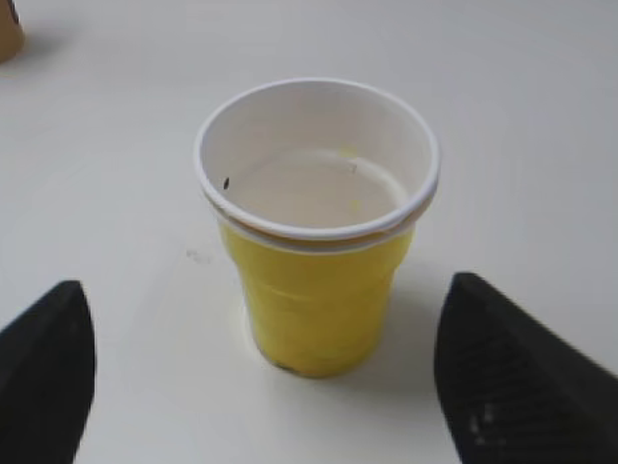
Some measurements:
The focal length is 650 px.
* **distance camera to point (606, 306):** 9.8 in
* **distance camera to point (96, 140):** 12.7 in
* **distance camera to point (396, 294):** 10.0 in
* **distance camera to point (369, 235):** 6.6 in
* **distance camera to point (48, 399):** 3.8 in
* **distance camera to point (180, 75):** 14.3 in
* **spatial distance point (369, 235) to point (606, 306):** 5.0 in
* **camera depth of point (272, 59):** 14.7 in
